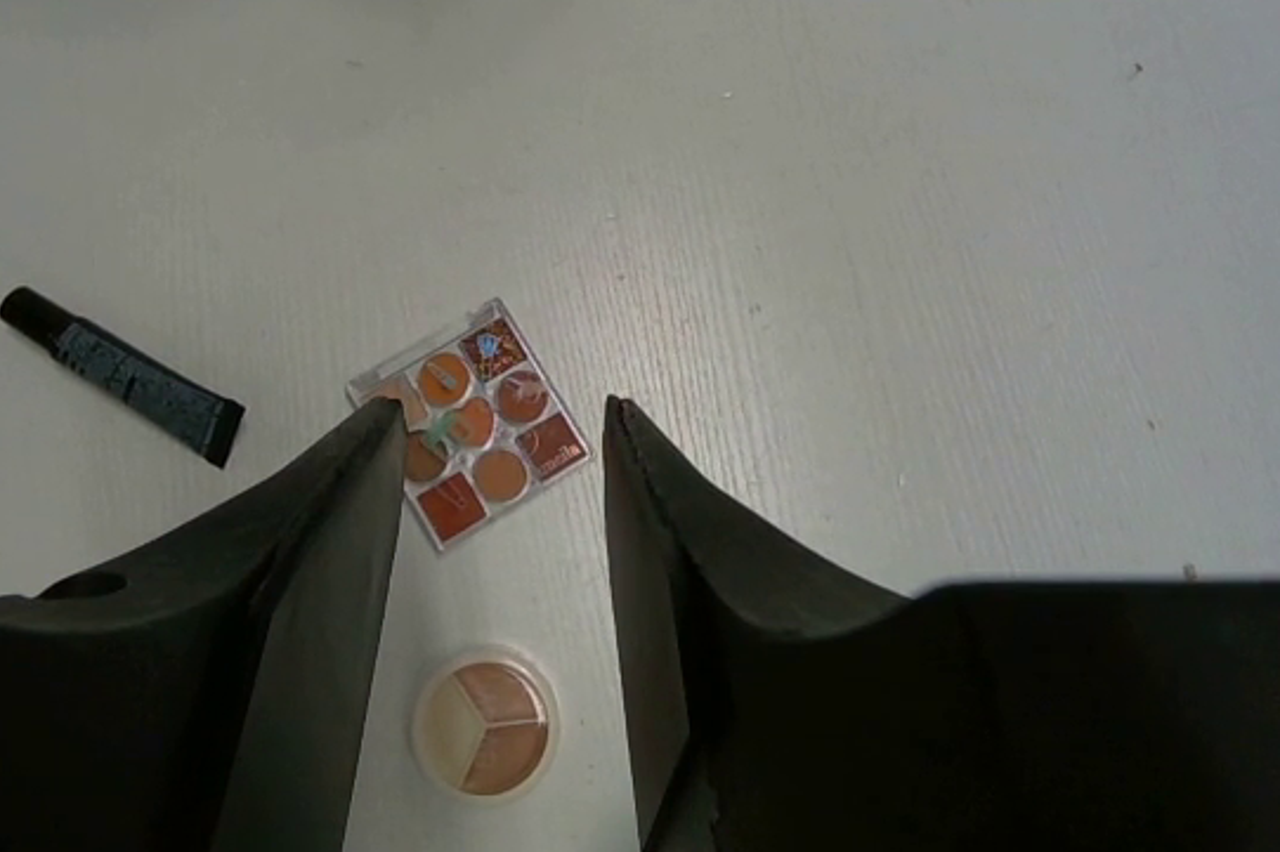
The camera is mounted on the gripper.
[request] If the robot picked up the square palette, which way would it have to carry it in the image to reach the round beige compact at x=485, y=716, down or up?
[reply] Down.
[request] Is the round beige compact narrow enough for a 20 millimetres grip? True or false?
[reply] False.
